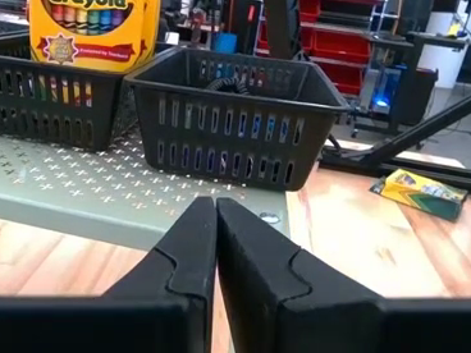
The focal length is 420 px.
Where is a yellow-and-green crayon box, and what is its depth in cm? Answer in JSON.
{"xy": [94, 19], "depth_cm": 26.5}
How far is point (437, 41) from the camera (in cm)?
328.4
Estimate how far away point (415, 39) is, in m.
3.387
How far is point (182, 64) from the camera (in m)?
0.333
